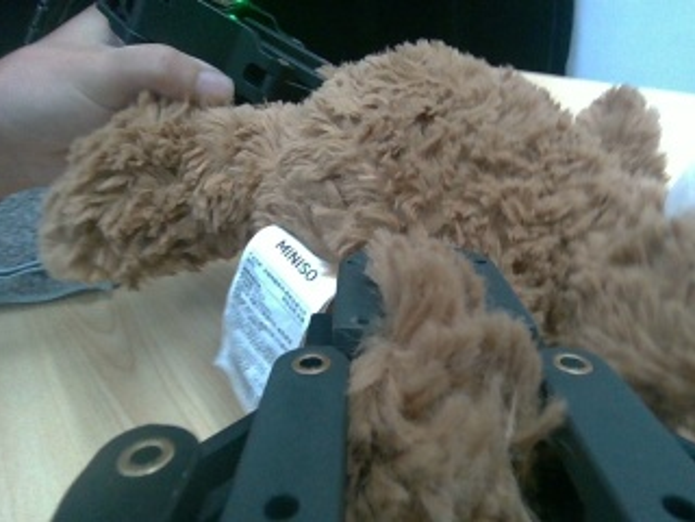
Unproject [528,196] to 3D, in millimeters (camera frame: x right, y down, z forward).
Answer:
(52, -18, 131)

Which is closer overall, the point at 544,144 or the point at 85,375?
the point at 544,144

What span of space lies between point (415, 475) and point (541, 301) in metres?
0.072

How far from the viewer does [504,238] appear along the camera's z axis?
12.9 centimetres

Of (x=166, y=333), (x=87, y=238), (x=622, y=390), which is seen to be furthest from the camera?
(x=166, y=333)

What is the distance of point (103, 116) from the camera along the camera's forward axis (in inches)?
8.47

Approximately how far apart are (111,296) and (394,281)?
273 millimetres

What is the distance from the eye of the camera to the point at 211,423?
0.707ft

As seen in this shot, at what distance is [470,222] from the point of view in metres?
0.133

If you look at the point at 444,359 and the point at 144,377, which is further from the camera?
the point at 144,377

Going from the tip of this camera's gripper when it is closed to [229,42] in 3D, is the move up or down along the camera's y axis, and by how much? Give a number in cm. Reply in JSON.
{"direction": "up", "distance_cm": 10.7}

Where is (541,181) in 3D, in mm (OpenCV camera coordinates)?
(56, -23, 133)

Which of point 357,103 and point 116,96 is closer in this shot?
point 357,103

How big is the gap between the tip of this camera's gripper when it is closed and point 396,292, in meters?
0.028

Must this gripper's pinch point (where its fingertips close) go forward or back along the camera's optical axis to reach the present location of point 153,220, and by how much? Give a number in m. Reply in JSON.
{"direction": "forward", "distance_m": 0.080}

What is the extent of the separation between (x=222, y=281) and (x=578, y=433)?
0.270 m

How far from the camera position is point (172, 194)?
190 millimetres

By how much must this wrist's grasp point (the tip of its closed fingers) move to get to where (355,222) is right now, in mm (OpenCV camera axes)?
(-13, -17, 26)

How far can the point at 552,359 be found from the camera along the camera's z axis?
0.074 metres

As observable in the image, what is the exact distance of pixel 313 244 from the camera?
142 millimetres

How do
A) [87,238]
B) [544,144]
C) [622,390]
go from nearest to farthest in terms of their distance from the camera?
1. [622,390]
2. [544,144]
3. [87,238]

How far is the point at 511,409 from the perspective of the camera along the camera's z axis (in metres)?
0.068

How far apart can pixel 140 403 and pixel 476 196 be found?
0.189 metres

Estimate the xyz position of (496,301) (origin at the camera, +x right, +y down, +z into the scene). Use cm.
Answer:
(2.8, 0.8, 8.7)

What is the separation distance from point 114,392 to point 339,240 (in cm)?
17.0

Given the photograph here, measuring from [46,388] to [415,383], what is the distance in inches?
9.74

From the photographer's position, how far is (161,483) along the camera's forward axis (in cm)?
5.4
